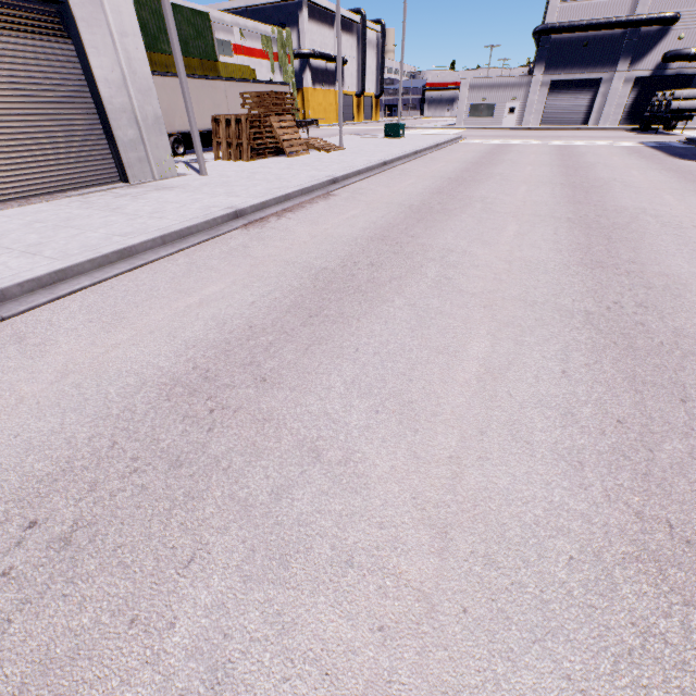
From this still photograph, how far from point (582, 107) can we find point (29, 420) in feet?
180

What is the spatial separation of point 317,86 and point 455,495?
70.2m

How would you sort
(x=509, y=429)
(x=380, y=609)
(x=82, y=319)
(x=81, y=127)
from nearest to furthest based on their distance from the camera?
(x=380, y=609), (x=509, y=429), (x=82, y=319), (x=81, y=127)

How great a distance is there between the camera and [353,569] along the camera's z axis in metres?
1.96

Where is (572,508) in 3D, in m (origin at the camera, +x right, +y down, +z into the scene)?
(1.45, 1.03, 2.24)

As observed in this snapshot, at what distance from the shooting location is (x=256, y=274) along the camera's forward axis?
555 centimetres

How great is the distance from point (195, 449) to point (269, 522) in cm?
89

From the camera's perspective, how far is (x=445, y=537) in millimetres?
2102

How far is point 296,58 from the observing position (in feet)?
171

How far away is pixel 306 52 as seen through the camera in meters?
51.3

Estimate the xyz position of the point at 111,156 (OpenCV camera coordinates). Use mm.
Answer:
(-7859, -6377, 11562)

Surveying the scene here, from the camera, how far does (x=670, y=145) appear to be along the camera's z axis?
74.0 ft

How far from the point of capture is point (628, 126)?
38031 mm

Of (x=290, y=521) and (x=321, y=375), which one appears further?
(x=321, y=375)

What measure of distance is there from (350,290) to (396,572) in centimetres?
370

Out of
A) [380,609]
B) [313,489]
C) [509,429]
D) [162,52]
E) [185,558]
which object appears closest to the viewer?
[380,609]

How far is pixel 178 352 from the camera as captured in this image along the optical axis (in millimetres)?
3768

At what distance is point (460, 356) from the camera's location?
143 inches

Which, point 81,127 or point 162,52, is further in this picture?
point 162,52

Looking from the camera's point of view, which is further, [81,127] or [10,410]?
[81,127]

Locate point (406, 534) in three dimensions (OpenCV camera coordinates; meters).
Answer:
(0.35, 1.14, 2.12)

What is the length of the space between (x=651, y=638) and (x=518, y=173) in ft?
51.0

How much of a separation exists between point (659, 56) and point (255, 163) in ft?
151
